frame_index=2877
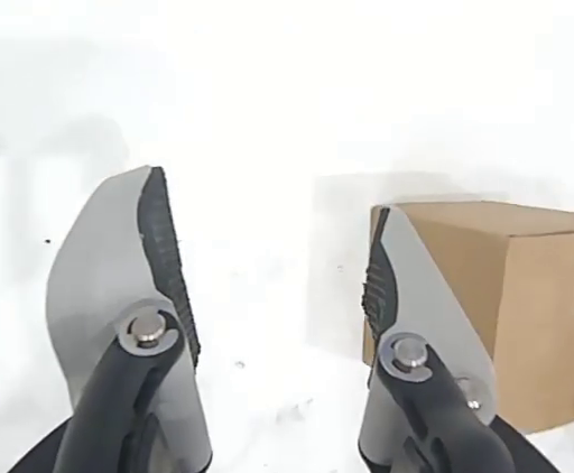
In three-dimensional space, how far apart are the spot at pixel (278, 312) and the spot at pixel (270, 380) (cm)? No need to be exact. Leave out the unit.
3
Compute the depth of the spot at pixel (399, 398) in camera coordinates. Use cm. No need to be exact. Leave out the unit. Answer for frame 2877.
8
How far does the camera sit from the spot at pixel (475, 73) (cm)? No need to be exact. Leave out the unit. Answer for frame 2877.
27
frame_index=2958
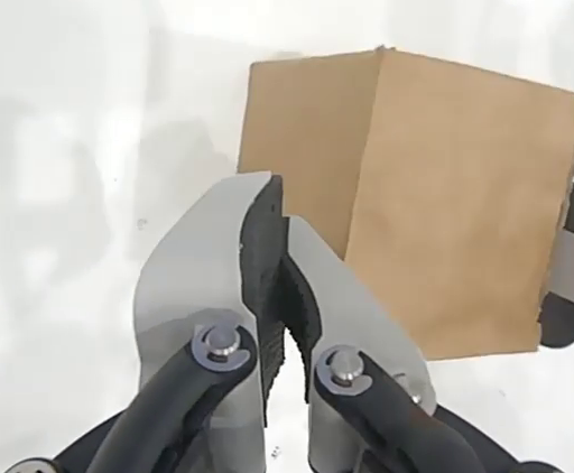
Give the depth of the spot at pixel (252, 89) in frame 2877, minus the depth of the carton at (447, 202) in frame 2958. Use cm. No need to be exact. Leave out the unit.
7
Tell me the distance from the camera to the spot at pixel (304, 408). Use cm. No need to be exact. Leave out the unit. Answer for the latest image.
24
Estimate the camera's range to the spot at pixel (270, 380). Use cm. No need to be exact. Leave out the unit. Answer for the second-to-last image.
25
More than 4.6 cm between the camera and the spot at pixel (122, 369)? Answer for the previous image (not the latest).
yes
